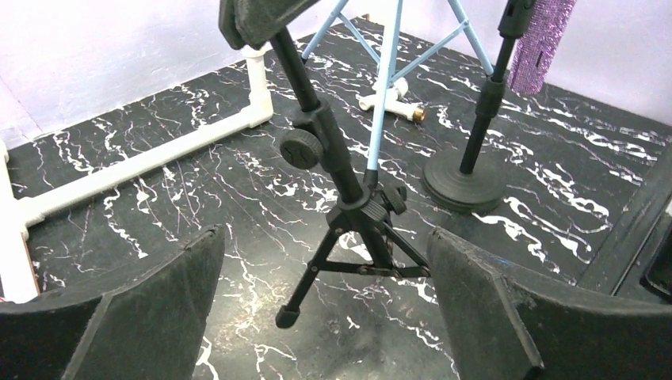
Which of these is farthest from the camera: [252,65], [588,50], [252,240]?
[588,50]

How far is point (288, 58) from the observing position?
0.160 m

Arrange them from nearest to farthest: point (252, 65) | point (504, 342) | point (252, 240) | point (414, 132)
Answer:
point (504, 342), point (252, 240), point (252, 65), point (414, 132)

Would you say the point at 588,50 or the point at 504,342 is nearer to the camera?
the point at 504,342

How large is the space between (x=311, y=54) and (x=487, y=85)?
1.581ft

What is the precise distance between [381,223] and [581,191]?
38.3 cm

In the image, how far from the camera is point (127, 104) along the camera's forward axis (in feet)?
2.054

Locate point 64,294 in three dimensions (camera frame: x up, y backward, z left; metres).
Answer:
(-0.023, -0.077, 0.060)

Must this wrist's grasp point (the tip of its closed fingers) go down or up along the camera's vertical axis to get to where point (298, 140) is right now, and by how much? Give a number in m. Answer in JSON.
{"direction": "up", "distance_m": 0.043}

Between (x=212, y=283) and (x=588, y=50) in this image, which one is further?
(x=588, y=50)

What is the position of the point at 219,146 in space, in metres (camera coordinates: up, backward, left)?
(0.072, -0.530, 0.170)

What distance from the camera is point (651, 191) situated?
44.6 centimetres

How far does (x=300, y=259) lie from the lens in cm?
38.6

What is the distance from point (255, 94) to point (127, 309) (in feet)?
1.622

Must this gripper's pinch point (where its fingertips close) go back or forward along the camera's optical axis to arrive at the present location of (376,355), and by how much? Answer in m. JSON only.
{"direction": "forward", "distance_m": 0.163}

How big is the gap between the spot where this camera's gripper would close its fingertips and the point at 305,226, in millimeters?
271

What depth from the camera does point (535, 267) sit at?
371mm

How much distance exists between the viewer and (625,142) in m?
0.516

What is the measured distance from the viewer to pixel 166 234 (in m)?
0.414

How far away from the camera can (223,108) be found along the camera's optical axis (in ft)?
1.989

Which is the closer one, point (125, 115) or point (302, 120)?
point (302, 120)

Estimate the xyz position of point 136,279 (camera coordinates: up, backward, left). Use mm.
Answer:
(-22, -87, 50)

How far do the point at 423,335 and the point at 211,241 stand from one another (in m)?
0.260

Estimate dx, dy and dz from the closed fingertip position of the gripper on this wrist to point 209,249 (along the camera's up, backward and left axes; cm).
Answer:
(-0.4, 1.8, 4.4)

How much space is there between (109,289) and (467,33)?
2.027ft

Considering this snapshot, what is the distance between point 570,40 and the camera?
0.605m

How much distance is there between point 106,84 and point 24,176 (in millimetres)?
200
